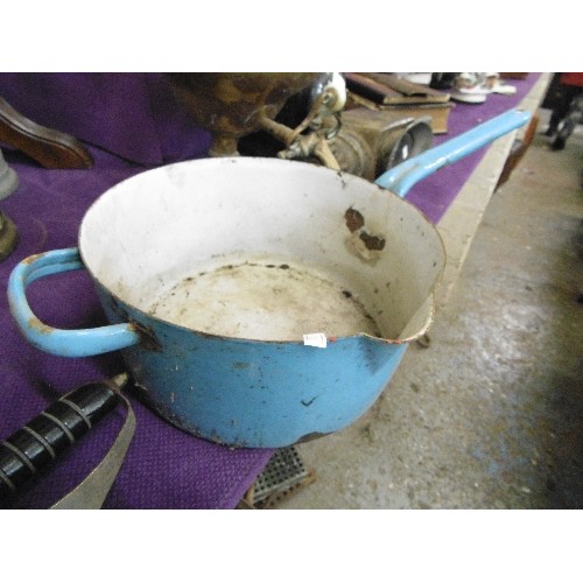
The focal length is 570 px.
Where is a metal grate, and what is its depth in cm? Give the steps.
Position in the image: (279, 478)
Edge pixels: (250, 504), (301, 459)
Apparent span = √((301 − 250)² + (504 − 459)²) = 68 px
Real span ≈ 7.0 cm
Depth = focal length × real span ÷ apparent span = 570 × 7.0 ÷ 68 = 58.7 cm
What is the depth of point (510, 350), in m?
0.803
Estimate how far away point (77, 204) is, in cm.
56.0
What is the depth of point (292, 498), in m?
0.595
